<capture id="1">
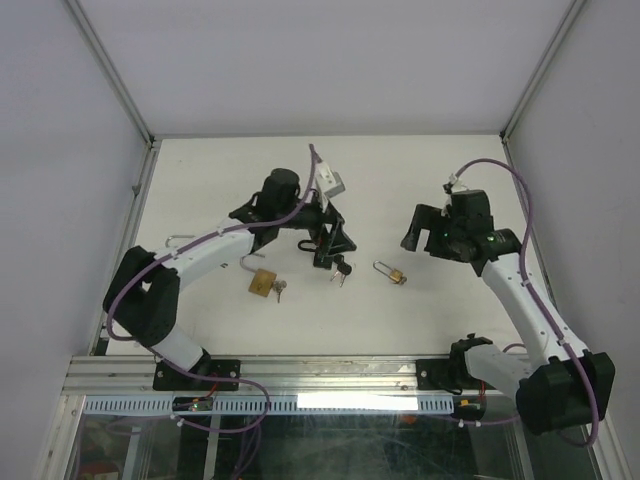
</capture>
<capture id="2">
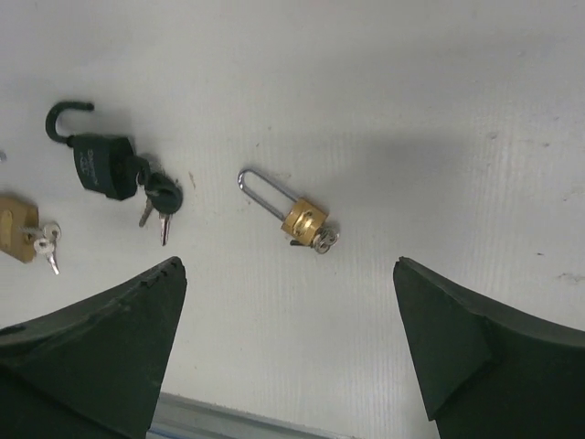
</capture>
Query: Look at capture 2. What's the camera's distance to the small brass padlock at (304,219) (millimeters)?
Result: 271 mm
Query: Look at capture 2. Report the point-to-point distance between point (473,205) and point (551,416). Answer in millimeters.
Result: 197 mm
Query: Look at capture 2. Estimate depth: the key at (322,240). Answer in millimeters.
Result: 274 mm
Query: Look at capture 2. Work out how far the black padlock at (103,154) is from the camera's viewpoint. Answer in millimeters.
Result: 300 mm
